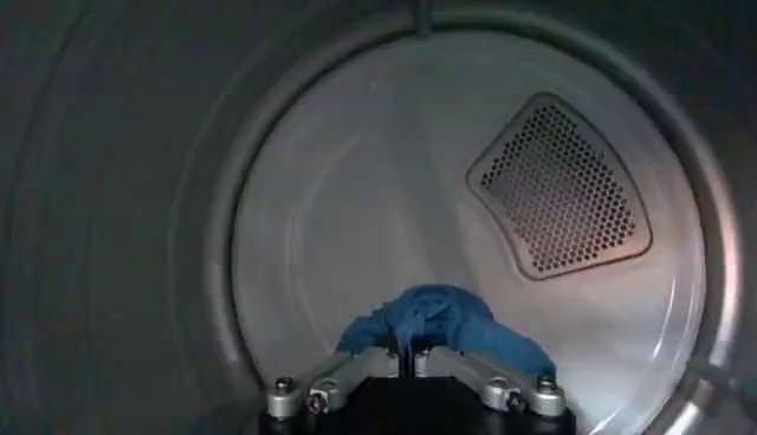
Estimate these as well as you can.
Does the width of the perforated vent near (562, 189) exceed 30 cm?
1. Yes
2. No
2.
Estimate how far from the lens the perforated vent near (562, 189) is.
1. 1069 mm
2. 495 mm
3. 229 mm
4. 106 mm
2.
